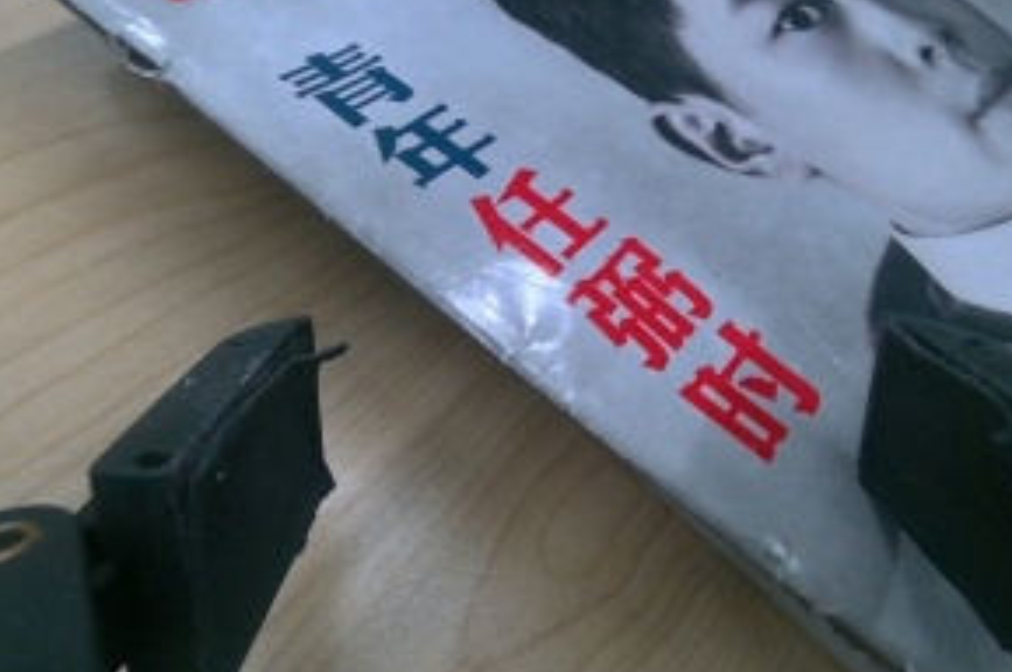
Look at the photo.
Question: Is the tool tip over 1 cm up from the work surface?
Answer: Yes

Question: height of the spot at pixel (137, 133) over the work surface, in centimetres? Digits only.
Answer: 0.0

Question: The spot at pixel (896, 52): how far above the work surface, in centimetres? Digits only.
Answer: 3.7

